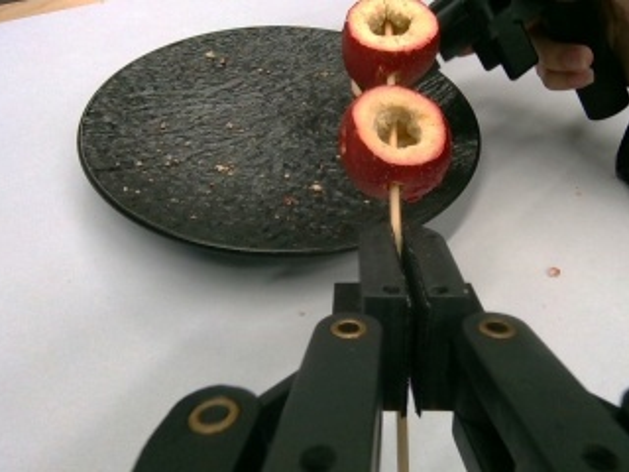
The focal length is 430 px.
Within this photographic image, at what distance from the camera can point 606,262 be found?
0.639 feet

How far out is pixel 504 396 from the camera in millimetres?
53

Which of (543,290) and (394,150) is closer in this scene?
(394,150)

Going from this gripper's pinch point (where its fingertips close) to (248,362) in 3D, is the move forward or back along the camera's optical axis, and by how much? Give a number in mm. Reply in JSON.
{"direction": "forward", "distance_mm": 51}

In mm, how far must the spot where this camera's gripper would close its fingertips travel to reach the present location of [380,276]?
29

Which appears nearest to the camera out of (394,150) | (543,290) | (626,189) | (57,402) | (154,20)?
(394,150)

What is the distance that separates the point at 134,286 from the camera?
18.6 centimetres

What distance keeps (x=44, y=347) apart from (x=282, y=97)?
0.181 meters

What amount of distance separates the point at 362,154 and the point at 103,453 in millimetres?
128

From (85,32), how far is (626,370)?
40.4 cm

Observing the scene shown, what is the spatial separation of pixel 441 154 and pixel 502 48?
0.489 feet

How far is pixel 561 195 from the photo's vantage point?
0.743ft

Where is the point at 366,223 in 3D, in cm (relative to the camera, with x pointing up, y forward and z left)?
(0.6, 18.5, -2.3)

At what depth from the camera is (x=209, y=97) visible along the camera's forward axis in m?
0.261

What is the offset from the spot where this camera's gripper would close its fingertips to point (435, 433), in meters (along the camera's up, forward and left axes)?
(-0.061, 0.032, -0.022)

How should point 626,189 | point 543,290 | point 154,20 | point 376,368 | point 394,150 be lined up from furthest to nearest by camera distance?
point 154,20
point 626,189
point 543,290
point 394,150
point 376,368

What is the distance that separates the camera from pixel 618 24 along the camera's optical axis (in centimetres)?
20.8

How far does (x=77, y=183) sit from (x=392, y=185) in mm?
191

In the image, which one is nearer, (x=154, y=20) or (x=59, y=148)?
(x=59, y=148)

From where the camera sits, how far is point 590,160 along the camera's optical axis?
0.248m

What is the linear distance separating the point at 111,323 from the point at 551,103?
0.305m

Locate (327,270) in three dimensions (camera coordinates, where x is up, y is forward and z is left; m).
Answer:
(-0.015, 0.191, -0.006)

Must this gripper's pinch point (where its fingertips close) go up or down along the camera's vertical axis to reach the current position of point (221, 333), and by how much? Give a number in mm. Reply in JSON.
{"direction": "down", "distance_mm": 31}

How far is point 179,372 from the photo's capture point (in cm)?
16.1

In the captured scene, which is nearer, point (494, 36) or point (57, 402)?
point (57, 402)

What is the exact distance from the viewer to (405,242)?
9.7 cm

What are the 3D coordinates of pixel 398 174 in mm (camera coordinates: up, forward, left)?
(13, 92, -18)
